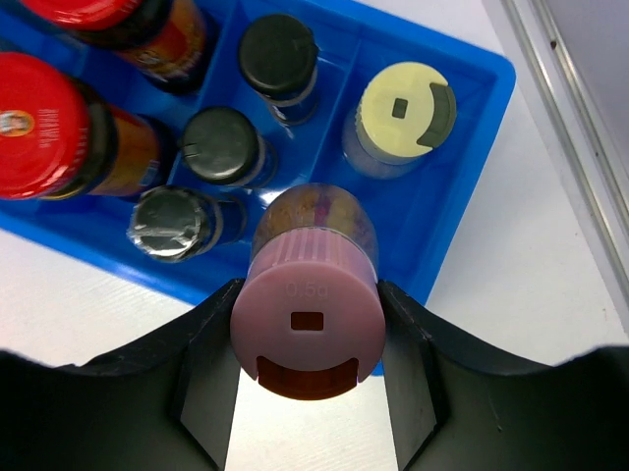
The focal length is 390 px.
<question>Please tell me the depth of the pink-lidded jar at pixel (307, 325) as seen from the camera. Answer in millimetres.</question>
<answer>112 mm.</answer>
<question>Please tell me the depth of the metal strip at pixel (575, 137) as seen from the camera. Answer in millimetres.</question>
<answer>307 mm.</answer>
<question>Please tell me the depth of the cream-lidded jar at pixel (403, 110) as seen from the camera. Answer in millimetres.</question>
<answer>189 mm.</answer>
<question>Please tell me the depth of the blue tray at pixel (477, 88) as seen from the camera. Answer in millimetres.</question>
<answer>237 mm.</answer>
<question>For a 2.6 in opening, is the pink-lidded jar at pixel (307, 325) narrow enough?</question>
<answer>Yes.</answer>
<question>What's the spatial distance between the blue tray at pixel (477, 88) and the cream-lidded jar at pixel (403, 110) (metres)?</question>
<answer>0.080 m.</answer>
